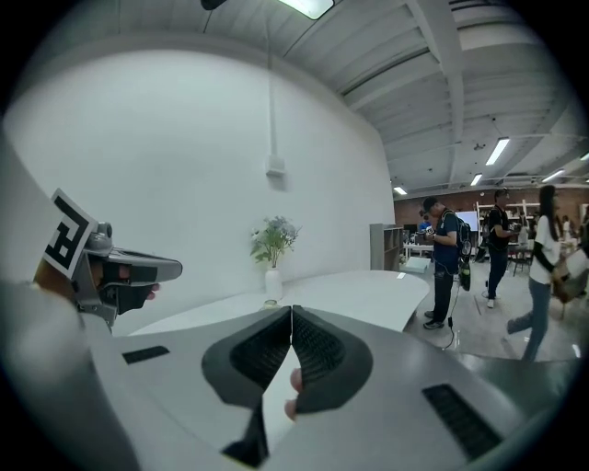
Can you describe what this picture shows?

A fisheye view over a gripper's dark jaws shows a white table by a white wall, another gripper device on the left, and several people in a large room on the right.

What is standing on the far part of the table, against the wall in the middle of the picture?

A white vase with a plant

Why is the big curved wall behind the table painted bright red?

The wall behind the table is white, not red.

How far does the camera sit from the container at (269,303)?

288 millimeters

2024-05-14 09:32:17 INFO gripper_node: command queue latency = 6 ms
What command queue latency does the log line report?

The log line reports a command queue latency of 6 ms.

